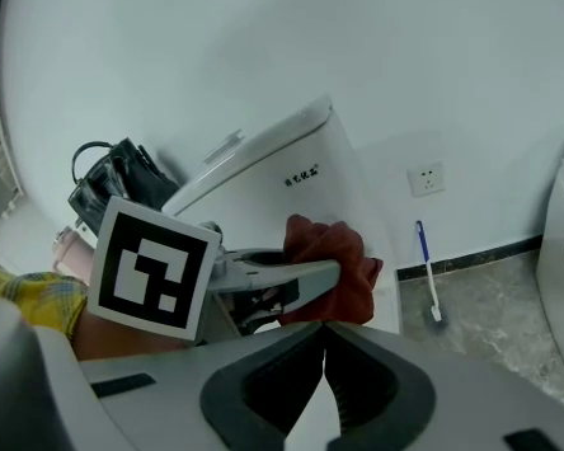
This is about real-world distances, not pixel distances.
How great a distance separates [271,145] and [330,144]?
0.066 m

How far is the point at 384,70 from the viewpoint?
0.819 feet

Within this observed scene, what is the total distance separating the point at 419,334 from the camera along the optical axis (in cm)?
47.6

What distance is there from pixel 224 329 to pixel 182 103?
518 millimetres

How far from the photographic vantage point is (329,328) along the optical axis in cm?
9.3

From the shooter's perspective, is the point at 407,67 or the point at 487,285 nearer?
the point at 407,67

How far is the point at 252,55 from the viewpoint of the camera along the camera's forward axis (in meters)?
0.304

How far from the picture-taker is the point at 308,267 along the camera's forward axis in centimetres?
15.9

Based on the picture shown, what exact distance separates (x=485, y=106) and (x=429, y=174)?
19.3cm

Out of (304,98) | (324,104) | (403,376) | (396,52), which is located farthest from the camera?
(304,98)

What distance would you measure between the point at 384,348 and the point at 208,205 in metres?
0.300

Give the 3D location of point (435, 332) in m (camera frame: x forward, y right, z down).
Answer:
(0.449, 0.479, 0.360)

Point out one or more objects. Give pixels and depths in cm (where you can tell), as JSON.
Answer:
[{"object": "toilet brush", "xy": [428, 276]}, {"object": "cloth", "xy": [337, 257], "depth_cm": 18.2}, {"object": "tank", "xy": [282, 168], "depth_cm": 22.2}]

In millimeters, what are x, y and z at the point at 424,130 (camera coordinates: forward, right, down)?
(289, 277, -196)

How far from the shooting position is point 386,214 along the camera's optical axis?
45.9 centimetres

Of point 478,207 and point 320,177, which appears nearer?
point 320,177

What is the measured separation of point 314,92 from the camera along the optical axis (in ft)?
1.054

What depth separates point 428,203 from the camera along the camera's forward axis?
39.4 centimetres
